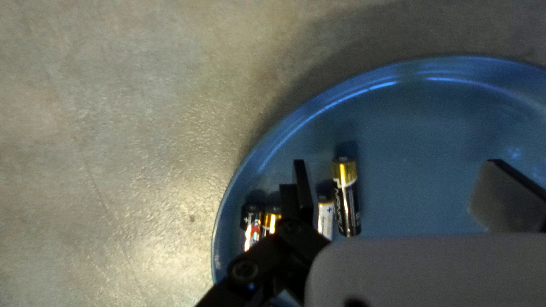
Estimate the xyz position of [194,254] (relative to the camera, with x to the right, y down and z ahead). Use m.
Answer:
(-0.055, 0.068, 0.213)

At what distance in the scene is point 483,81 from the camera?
159 mm

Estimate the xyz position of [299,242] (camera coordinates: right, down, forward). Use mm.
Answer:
(9, 27, 99)

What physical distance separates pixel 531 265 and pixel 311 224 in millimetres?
62

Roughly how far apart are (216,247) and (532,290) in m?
0.147

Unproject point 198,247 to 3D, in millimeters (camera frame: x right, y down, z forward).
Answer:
(-51, 62, 211)

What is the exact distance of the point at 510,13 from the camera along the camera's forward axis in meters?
0.154

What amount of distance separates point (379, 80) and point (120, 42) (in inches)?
5.70

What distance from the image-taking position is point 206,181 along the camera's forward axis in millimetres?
194

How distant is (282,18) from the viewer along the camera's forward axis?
0.526 ft

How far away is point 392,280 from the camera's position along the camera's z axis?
7.0 cm

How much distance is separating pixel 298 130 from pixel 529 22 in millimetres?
131

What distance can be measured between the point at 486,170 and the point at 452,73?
53mm

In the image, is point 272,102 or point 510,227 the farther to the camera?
point 272,102

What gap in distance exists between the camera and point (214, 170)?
191 mm

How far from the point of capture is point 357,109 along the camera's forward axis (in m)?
0.169

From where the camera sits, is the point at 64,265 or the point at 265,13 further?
the point at 64,265

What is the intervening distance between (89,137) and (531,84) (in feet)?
0.818

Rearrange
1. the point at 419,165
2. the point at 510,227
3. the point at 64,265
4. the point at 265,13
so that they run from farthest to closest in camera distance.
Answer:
the point at 64,265 > the point at 419,165 > the point at 265,13 > the point at 510,227

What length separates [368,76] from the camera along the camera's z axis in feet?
0.494

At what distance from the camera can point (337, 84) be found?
14.9 cm

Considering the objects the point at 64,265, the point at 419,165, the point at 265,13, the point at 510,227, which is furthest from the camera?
the point at 64,265

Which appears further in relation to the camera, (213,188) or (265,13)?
(213,188)
